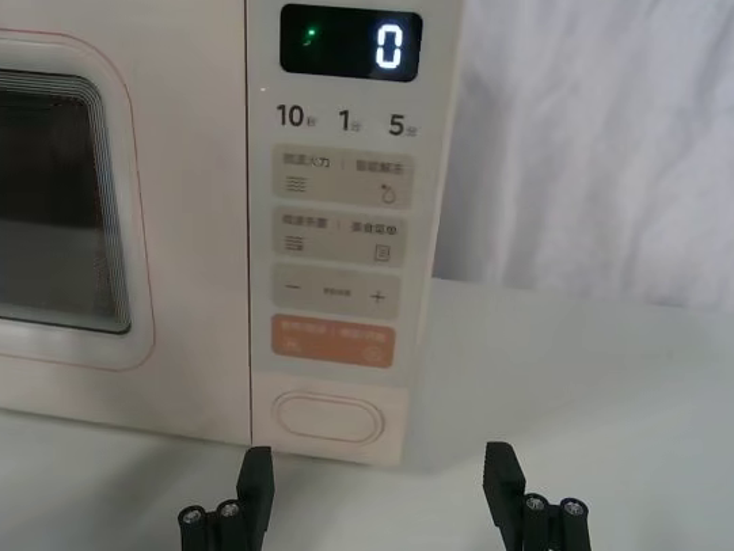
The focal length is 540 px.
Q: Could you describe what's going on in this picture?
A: A pale pink microwave with a light control panel stands on a white surface, with a whitish curtain-like cloth behind it. Two black gripper fingers reach in from the bottom edge of the view. The panel has a lit display at the top, several beige buttons and an orange one below them.
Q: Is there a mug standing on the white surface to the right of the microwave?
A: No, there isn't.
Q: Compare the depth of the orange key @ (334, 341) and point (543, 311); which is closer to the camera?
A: the orange key @ (334, 341)
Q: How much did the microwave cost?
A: The photo doesn't show its price, so I can't tell.
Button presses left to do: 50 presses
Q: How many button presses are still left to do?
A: 50 presses
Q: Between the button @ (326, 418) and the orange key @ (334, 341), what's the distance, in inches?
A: 1.9 in
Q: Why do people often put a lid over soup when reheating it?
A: A lid keeps the soup from splattering and helps hold in the steam.
